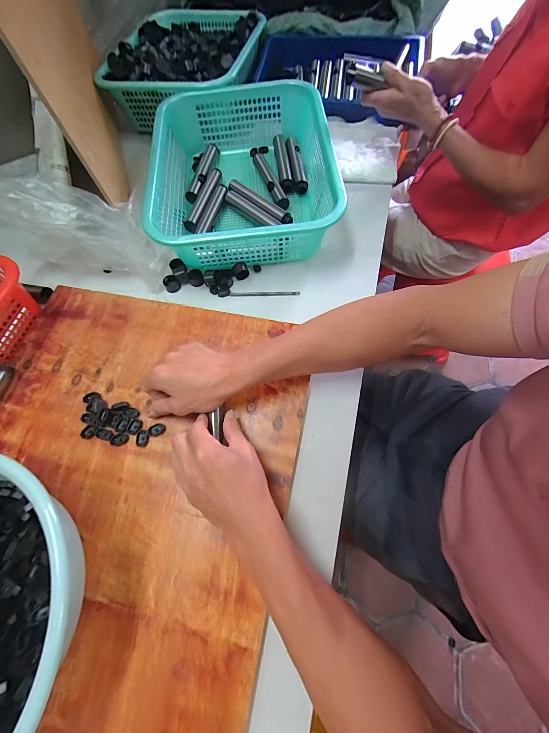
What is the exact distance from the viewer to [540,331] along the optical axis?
0.23 metres

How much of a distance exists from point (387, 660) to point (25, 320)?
61.3 centimetres

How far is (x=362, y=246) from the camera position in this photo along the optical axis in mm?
527

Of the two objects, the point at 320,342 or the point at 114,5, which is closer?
the point at 320,342

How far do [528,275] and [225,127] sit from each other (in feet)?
1.97

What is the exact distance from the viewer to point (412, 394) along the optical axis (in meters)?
0.51

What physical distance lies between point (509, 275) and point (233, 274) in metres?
0.37

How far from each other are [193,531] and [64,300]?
1.374 ft

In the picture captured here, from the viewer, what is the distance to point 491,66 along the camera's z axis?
45.6 centimetres

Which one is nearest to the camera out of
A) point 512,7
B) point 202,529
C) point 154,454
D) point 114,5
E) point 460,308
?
point 460,308

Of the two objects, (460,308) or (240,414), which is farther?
(240,414)

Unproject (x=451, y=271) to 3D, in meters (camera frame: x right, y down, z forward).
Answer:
(0.423, -0.227, 0.662)

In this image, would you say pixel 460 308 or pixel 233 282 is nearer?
pixel 460 308

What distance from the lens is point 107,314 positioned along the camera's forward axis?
0.45 m

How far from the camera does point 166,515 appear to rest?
330mm

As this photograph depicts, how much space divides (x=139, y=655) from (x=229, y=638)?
9.2 cm

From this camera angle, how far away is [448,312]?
28.1 cm

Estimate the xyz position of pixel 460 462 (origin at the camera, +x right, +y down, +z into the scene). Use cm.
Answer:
(23.8, 12.3, 35.4)

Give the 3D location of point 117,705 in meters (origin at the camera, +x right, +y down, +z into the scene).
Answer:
(-0.151, 0.326, 0.266)

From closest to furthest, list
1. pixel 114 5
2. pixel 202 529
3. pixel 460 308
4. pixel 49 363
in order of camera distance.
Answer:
1. pixel 460 308
2. pixel 202 529
3. pixel 49 363
4. pixel 114 5

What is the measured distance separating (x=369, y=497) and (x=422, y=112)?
64.0 cm

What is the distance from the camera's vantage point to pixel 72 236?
16.54 inches

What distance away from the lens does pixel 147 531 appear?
324 mm
